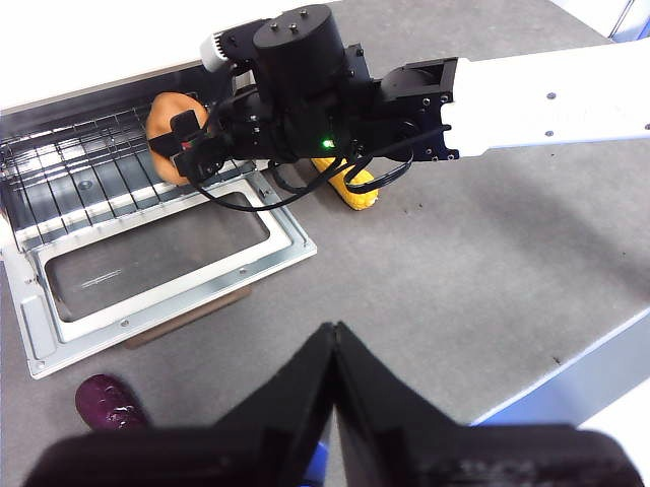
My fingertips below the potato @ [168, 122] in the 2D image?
Yes.
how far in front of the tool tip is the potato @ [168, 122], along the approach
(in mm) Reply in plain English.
Counting only the direction the gripper points, the potato @ [168, 122] is ahead of the jaw tips by 376mm.
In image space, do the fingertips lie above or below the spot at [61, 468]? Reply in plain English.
In the picture, the fingertips are above the spot at [61, 468].
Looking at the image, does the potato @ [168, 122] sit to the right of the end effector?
no
